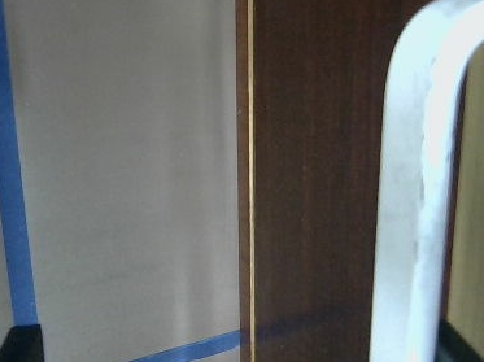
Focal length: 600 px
<question>Which way should the silver bar handle @ column 419, row 193 slide to reach the farther side edge of the photo, left or right?</question>
<answer>left</answer>
<question>Ignoring the half of the frame that the silver bar handle @ column 419, row 193 is missing from, which half remains to look at, right or left?</question>
<answer>right</answer>
